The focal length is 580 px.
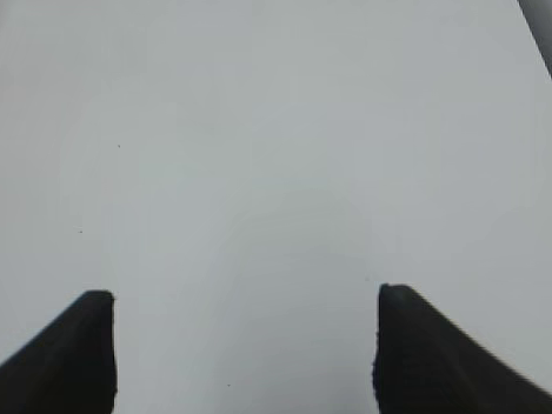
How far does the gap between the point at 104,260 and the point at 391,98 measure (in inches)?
10.27

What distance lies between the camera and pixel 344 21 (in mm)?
531

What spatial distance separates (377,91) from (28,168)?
10.90 inches

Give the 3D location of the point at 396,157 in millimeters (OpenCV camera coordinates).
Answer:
(90, -37, 436)

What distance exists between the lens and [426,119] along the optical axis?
18.18 inches

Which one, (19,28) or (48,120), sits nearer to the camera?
(48,120)

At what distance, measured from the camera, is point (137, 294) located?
0.355 m

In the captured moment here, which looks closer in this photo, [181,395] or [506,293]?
[181,395]

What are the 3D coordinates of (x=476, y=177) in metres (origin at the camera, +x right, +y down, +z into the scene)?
(0.146, -0.022, 0.429)

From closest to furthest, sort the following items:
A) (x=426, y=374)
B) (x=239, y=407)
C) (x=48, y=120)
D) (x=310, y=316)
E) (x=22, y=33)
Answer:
(x=426, y=374)
(x=239, y=407)
(x=310, y=316)
(x=48, y=120)
(x=22, y=33)

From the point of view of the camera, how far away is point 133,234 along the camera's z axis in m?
0.381

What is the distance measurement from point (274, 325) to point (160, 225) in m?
0.104

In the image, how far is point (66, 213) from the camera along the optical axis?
38.8 centimetres

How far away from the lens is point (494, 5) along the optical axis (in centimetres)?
55.8

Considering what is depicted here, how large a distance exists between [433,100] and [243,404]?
0.949 feet

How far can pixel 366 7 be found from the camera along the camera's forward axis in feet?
1.793

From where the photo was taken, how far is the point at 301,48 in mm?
505

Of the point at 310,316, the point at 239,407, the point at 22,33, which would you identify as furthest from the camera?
the point at 22,33

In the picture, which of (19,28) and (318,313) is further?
(19,28)

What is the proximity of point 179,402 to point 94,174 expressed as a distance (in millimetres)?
177

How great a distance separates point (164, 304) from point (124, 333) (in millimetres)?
29

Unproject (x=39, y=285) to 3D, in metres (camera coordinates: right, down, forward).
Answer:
(-0.147, 0.049, 0.354)

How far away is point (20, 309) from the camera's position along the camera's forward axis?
34.4 centimetres
